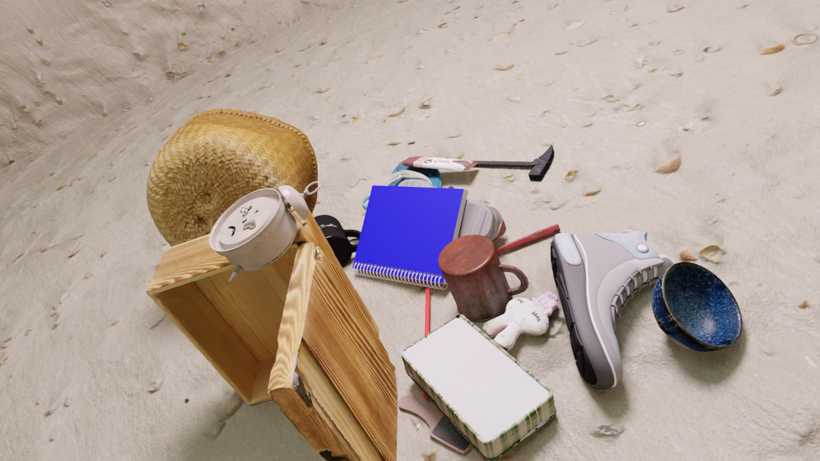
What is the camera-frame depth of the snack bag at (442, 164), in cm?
121.2
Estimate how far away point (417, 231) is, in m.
1.02
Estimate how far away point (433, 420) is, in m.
0.78
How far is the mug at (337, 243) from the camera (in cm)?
114.0
